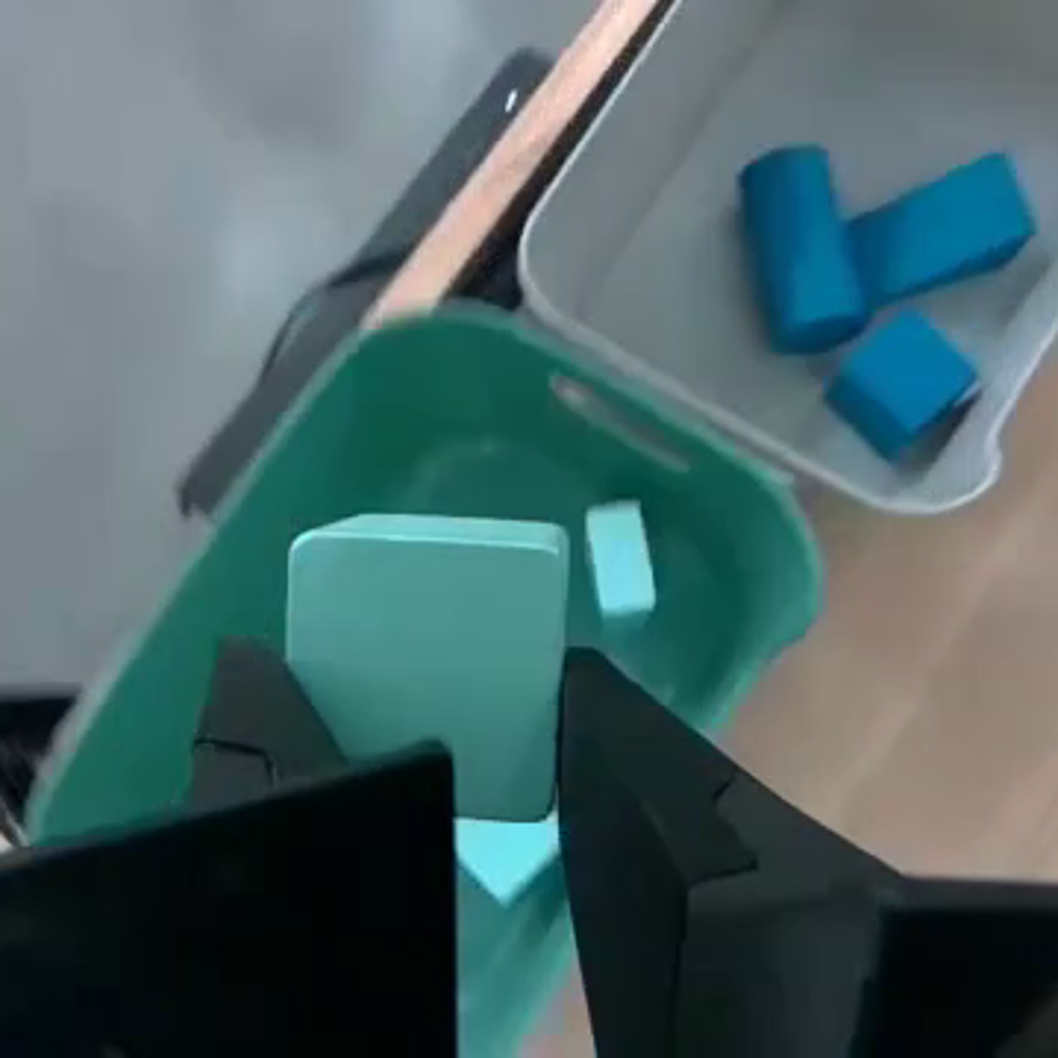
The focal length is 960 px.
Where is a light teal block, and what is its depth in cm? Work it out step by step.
Pixel: (612, 524)
Opposite edges: (609, 504), (632, 628)
Apparent size = sqrt((632 - 609)**2 + (628 - 504)**2) = 126 px
Physical size ~ 3.5 cm
Depth = focal length * physical size / apparent size = 960 * 3.5 / 126 = 26.7 cm
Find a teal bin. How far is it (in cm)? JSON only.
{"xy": [456, 421], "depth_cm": 32.0}
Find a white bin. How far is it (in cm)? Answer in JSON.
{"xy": [912, 83], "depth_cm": 33.5}
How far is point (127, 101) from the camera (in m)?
1.42
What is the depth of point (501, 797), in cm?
10.0
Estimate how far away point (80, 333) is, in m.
1.36
